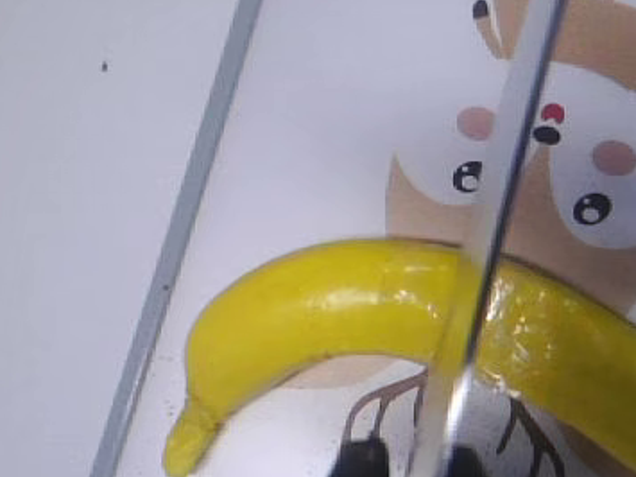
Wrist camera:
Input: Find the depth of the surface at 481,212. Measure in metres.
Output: 0.266
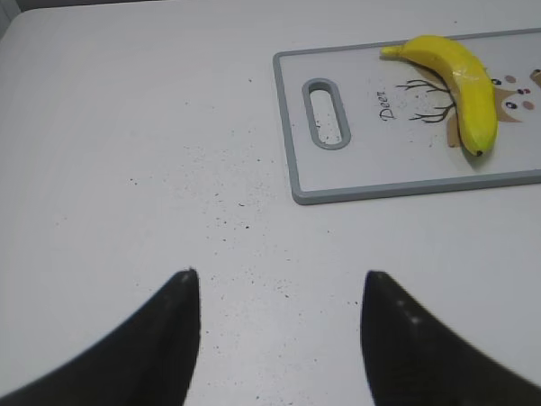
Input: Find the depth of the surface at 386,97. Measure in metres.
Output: 0.481
